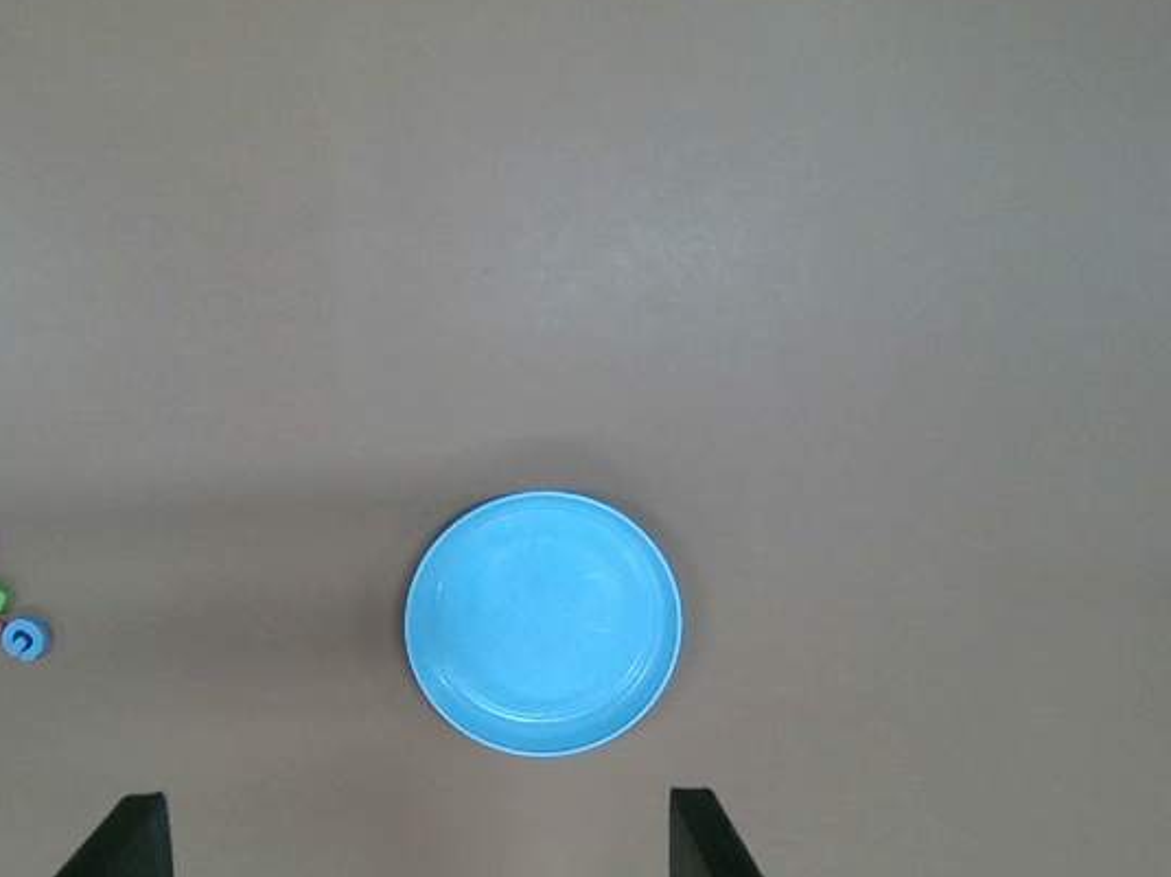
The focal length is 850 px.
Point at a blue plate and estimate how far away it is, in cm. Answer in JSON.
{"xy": [546, 622], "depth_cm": 62.3}
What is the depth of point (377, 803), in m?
0.655
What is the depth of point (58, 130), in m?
0.577
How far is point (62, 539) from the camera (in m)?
0.626
